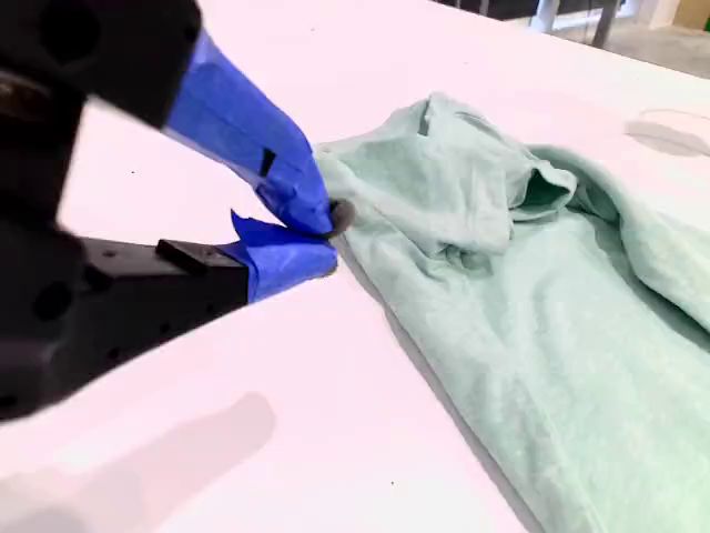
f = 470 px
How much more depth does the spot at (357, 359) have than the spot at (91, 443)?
~29 millimetres
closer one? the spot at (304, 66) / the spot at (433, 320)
the spot at (433, 320)
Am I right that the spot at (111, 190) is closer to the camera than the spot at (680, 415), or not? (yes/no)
no
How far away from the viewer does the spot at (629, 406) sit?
~149 millimetres
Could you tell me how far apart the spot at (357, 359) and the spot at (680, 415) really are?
~100 millimetres
